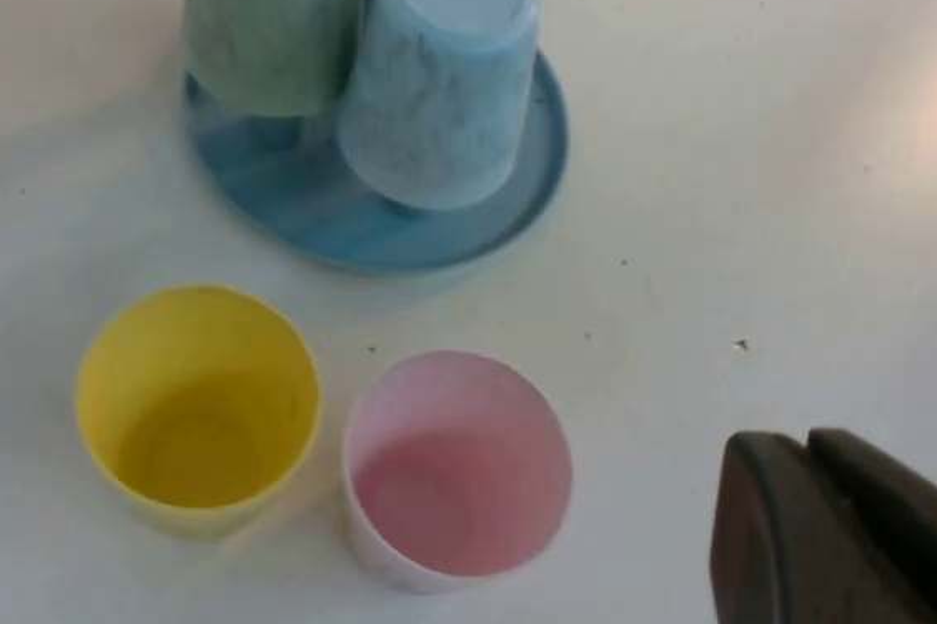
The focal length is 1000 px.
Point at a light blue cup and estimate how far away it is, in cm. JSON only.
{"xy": [431, 117], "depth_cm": 39.6}
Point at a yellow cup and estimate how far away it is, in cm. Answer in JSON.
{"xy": [198, 403], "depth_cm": 41.1}
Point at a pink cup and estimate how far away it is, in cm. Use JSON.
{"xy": [456, 453], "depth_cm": 40.1}
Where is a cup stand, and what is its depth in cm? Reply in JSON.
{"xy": [283, 173], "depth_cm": 48.9}
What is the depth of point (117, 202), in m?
0.47
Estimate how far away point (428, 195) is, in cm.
43.3
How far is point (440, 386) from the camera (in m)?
0.38
